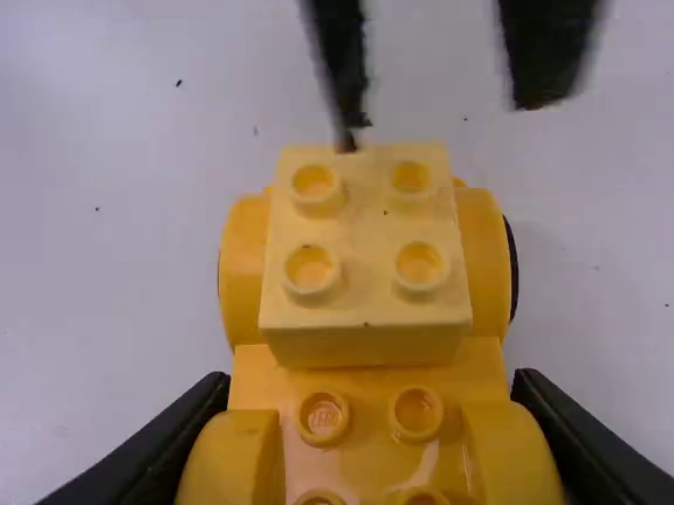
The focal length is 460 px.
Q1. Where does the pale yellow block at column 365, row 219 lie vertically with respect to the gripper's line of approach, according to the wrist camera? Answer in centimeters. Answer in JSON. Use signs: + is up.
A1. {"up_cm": 4.1}

